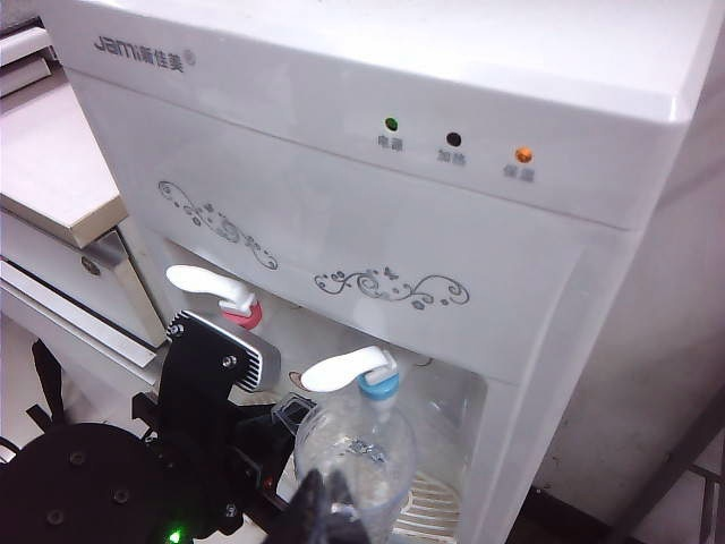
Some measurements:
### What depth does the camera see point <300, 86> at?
19.5 cm.

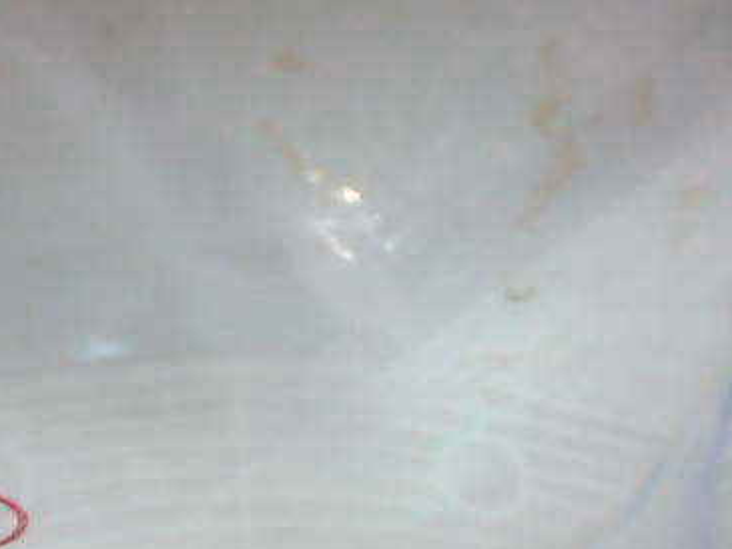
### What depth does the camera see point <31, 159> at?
9.1 cm.

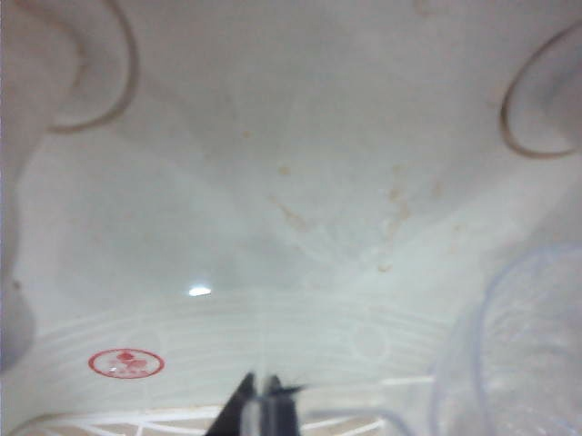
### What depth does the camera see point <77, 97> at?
7.4 cm.

